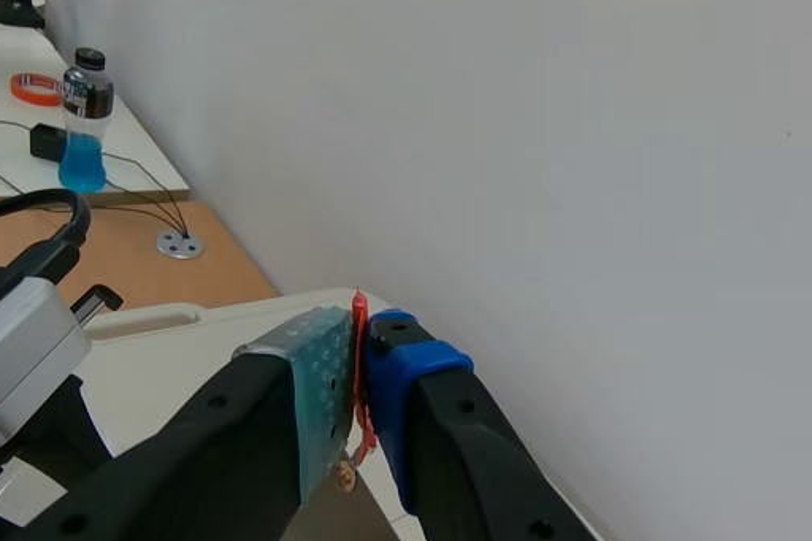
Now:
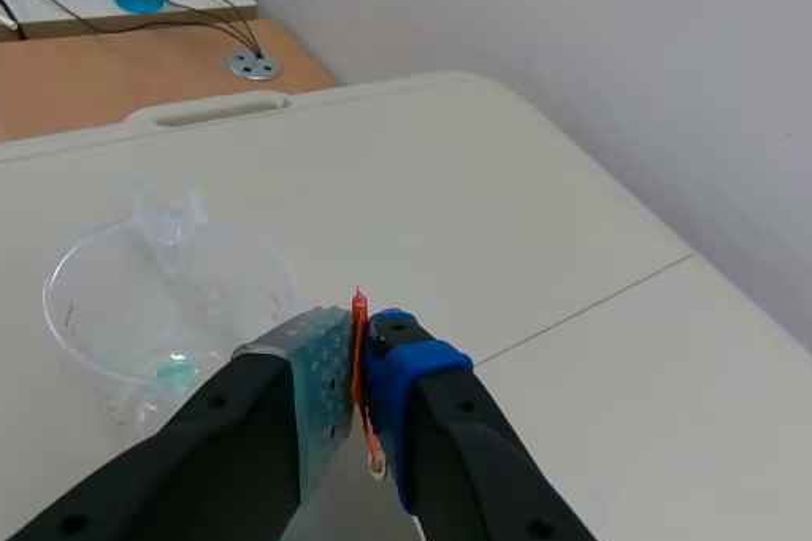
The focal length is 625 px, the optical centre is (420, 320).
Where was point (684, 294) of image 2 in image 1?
hidden
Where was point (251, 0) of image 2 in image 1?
[184, 185]
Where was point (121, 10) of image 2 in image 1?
[64, 188]
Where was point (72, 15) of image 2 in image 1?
[17, 192]
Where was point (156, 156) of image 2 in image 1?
[84, 366]
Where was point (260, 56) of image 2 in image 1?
[187, 236]
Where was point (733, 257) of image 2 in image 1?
[563, 451]
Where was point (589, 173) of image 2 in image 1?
hidden
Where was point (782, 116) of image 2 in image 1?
[589, 348]
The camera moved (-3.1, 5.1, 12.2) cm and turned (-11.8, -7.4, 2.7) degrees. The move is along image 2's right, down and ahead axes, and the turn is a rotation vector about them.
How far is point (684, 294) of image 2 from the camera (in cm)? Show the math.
Same point in image 1: hidden, so can't triangulate
Depth by eye ≈ 46.4 cm
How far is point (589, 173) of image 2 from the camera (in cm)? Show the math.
Same point in image 1: hidden, so can't triangulate
Depth by eye ≈ 53.2 cm
